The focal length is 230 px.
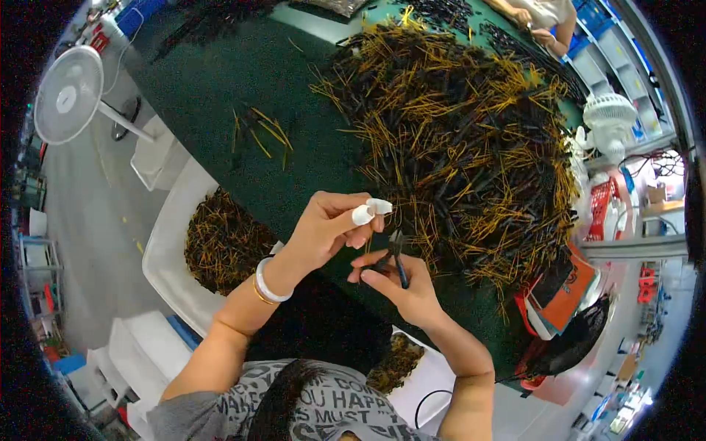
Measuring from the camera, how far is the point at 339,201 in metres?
0.25

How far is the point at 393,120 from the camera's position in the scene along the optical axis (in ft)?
1.23

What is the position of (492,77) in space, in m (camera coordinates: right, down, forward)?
(0.219, -0.225, 0.271)

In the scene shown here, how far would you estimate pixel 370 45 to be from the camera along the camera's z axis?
1.169 ft

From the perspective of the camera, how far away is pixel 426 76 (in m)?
0.31

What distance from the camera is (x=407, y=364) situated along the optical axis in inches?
39.07

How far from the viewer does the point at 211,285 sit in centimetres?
89.7

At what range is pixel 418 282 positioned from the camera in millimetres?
259

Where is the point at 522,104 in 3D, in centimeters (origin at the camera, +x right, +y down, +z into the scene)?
(25.3, -16.9, 24.9)

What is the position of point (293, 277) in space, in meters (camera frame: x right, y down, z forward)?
(-0.083, 0.081, 0.274)

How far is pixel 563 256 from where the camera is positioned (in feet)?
1.20

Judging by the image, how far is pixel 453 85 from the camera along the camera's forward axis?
0.938 ft
